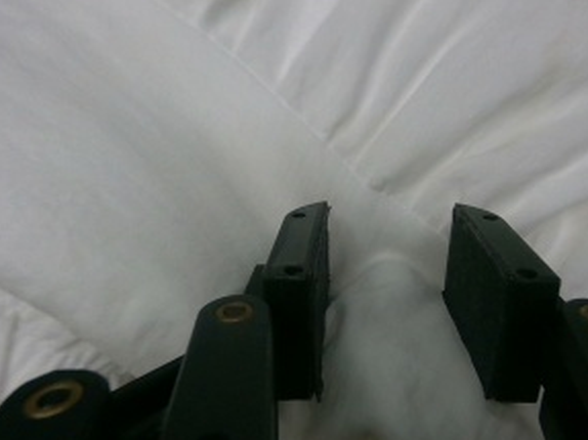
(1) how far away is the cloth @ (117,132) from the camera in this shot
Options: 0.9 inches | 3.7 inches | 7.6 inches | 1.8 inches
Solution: 7.6 inches
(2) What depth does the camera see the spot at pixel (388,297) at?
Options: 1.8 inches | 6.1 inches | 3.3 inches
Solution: 6.1 inches
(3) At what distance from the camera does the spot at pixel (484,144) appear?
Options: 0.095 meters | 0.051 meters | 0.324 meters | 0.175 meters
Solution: 0.175 meters
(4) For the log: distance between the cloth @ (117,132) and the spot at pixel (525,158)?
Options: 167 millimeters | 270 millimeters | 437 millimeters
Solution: 167 millimeters
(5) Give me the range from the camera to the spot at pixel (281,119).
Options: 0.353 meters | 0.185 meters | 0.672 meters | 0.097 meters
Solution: 0.185 meters
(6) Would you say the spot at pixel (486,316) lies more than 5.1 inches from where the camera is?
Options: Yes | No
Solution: No
